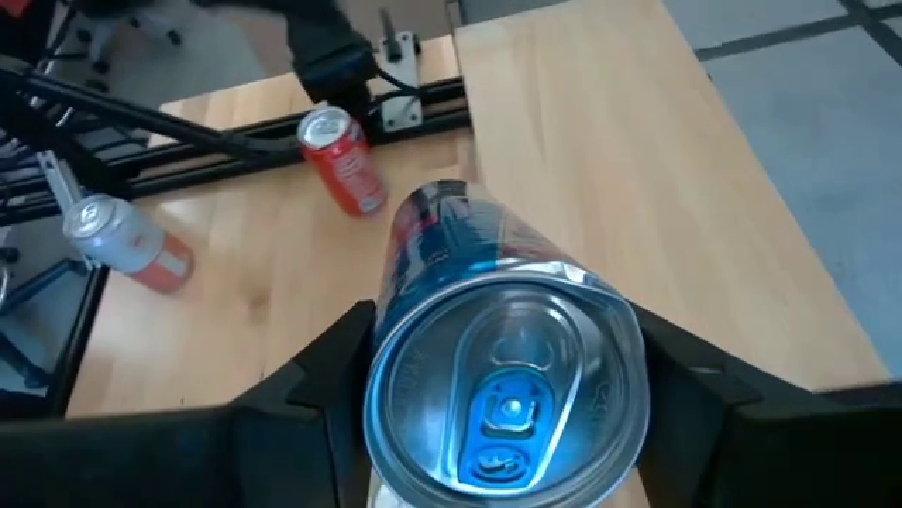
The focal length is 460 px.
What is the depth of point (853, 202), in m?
1.267
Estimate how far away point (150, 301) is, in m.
0.552
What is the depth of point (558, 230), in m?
0.326
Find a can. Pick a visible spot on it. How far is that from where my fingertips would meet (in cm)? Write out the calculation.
Where the fingertips would meet: pixel (492, 332), depth ≈ 10.9 cm
Can: pixel (505, 402), depth ≈ 8.0 cm
Ahead = object depth - fingertip depth = 8.0 - 10.9 = -2.9 cm
Right of the fingertips ≈ -0.1 cm
Down from the fingertips ≈ 0.8 cm
Distance = sqrt(ahead^2 + right^2 + down^2) = sqrt((-2.9)^2 + (-0.1)^2 + 0.8^2) = 3.0 cm
